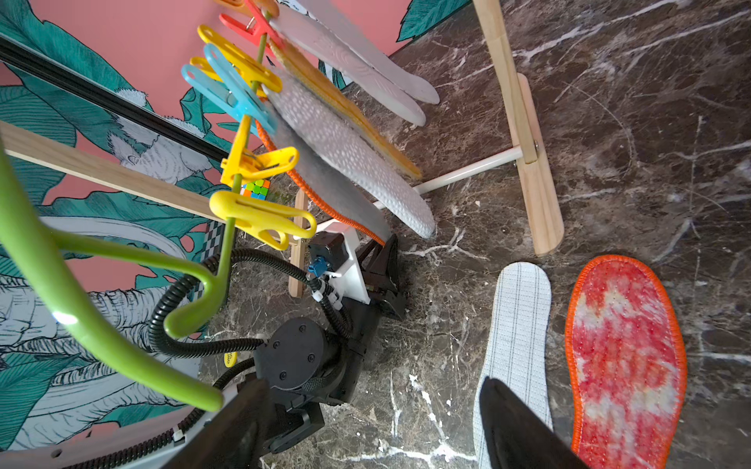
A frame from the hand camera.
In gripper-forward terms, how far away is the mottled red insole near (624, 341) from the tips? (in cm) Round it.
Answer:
10
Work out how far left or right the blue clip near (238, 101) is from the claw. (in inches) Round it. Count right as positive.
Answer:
-4
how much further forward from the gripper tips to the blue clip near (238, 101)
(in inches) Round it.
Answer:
5
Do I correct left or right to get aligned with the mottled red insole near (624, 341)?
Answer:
right
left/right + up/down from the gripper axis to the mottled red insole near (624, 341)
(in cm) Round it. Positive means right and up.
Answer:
22, -8
